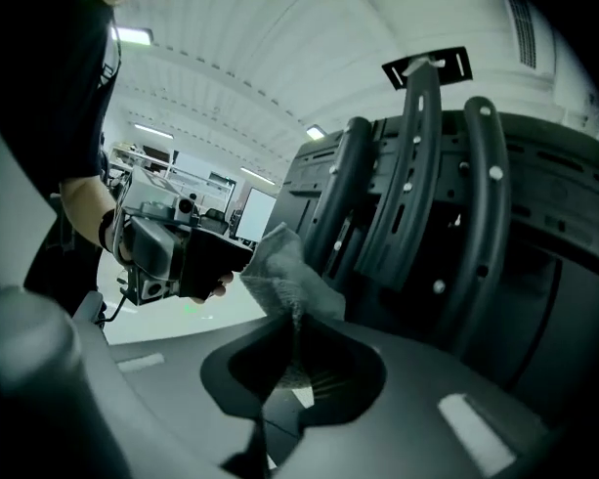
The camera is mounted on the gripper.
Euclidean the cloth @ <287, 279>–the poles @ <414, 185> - 0.211 meters.
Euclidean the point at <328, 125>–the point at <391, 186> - 2.352 meters.
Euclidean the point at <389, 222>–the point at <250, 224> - 2.546 meters.
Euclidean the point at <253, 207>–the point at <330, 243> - 2.469 meters.
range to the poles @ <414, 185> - 0.171 meters.
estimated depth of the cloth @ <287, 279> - 0.114 meters.
